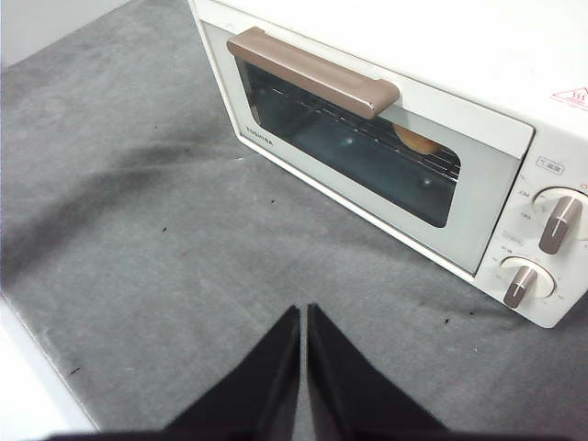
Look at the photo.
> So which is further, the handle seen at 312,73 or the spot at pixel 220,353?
The spot at pixel 220,353.
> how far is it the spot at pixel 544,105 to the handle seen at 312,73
Approx. 140 millimeters.
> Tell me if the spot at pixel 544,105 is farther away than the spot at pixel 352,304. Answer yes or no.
No.
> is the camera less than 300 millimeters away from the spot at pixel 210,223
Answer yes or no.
No.
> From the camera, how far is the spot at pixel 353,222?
Approx. 434 millimeters.
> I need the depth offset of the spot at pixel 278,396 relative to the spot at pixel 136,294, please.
Approx. -333 millimeters.
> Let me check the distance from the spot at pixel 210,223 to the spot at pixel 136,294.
Approx. 104 millimeters.
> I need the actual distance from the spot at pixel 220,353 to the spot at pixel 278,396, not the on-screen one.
Approx. 307 millimeters.
